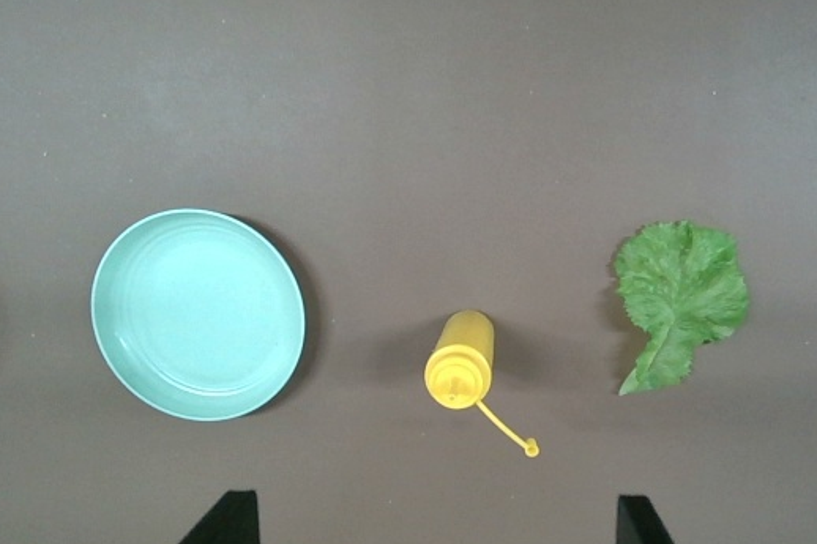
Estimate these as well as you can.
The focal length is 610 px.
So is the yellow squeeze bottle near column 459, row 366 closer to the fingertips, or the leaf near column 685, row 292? closer: the yellow squeeze bottle
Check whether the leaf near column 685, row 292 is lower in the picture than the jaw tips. no
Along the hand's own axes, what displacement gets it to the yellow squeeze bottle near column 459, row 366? 0.3 cm left, 2.6 cm down, 26.0 cm forward
